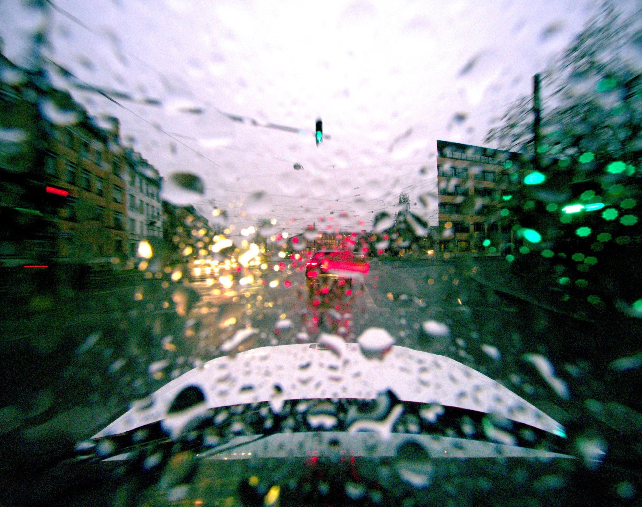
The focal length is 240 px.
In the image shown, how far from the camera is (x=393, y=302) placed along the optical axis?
7166 mm

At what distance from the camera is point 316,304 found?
8.81 m

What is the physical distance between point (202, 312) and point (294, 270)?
3.65 meters

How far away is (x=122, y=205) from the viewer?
3263 centimetres

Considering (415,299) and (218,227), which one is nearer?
(415,299)

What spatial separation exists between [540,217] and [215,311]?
1370cm

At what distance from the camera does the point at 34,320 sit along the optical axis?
539 cm

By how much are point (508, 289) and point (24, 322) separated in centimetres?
1324

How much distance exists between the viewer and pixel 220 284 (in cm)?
1134

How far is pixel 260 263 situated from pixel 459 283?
38.2 m

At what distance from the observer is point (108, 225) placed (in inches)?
1149

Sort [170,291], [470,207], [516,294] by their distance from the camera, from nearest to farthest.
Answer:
[516,294] < [170,291] < [470,207]

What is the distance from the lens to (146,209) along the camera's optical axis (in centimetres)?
4152

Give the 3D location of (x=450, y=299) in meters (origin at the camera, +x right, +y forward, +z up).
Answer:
(3.80, 7.27, -1.42)

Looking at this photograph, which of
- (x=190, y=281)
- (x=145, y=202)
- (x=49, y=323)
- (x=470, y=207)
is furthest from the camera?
(x=470, y=207)

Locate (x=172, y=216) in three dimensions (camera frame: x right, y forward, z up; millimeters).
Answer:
(-21110, 33155, 4884)

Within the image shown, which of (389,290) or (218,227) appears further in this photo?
(218,227)

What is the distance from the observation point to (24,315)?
5.69 meters

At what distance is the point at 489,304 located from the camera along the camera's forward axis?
6719 mm

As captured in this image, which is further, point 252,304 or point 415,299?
point 415,299

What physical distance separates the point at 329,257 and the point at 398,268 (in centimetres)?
1164

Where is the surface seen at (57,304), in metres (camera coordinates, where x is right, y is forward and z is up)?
(-6.92, 6.21, -1.35)

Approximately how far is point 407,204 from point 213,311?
5456 cm
